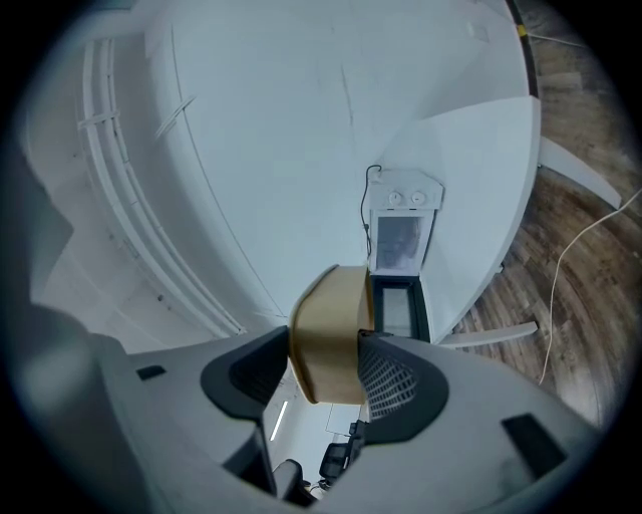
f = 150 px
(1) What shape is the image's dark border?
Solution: Round, like a fisheye view
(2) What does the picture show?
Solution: A fisheye view of a gripper holding a tan, box-like object, with a white table, a white device with two dials and a wood-look floor in view.
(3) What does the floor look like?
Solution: Brown wood planks
(4) Could you estimate how far the spot at [336, 168] is from the camera?
Solution: About 800 mm.
(5) Between the spot at [407, 188] and the spot at [319, 131], what's closest to the camera?
Solution: The spot at [407, 188].
